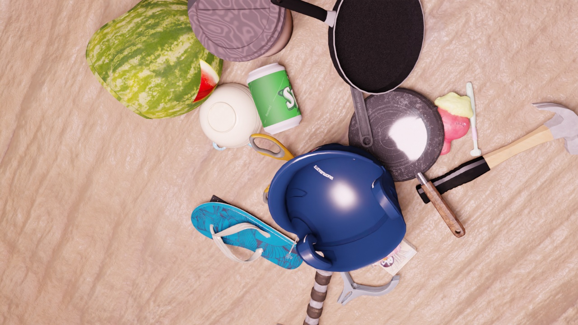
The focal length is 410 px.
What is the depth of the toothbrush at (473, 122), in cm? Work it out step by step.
Edges: (470, 82), (476, 156)
Actual span across the line of sight: about 15.6 cm
Span in the image = sqrt((476 - 470)^2 + (156 - 82)^2) = 74 px
Distance from the camera = focal length * actual span / span in the image = 410 * 15.6 / 74 = 86.4 cm
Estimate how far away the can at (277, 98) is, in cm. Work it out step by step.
Edges: (262, 66), (286, 130)
Actual span across the line of sight: about 14.7 cm
Span in the image = sqrt((286 - 262)^2 + (130 - 66)^2) = 68 px
Distance from the camera = focal length * actual span / span in the image = 410 * 14.7 / 68 = 88.6 cm
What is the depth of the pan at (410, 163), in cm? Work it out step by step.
Edges: (350, 87), (463, 235)
Actual span across the line of sight: about 38.7 cm
Span in the image = sqrt((463 - 350)^2 + (235 - 87)^2) = 186 px
Distance from the camera = focal length * actual span / span in the image = 410 * 38.7 / 186 = 85.3 cm
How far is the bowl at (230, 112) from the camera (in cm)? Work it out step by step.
Edges: (231, 82), (231, 148)
Actual span across the line of sight: about 14.6 cm
Span in the image = 148 - 82 = 66 px
Distance from the camera = focal length * actual span / span in the image = 410 * 14.6 / 66 = 90.7 cm
